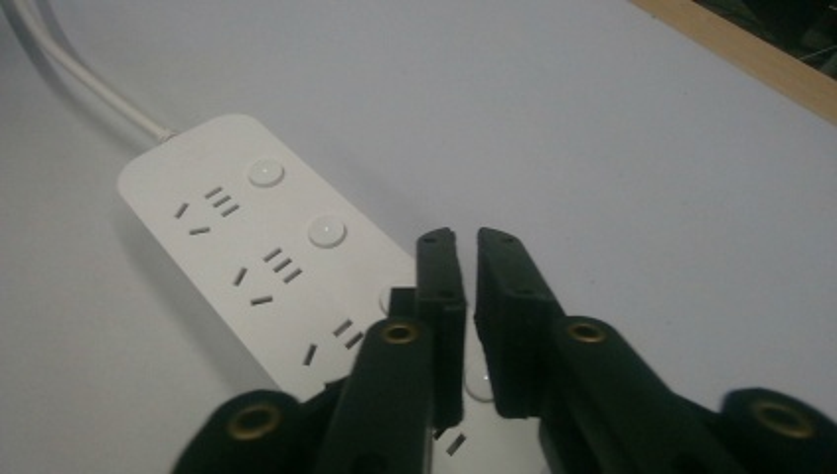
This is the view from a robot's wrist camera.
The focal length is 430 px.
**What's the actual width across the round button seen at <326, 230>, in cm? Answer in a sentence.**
Side to side, the width of the round button seen at <326, 230> is about 1.4 cm.

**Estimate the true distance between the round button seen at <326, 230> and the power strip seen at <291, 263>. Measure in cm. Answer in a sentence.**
The vector from the round button seen at <326, 230> to the power strip seen at <291, 263> has a length of 1.9 cm.

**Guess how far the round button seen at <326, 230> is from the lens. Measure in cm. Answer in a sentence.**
The distance between the camera and the round button seen at <326, 230> comes out to 17.3 cm.

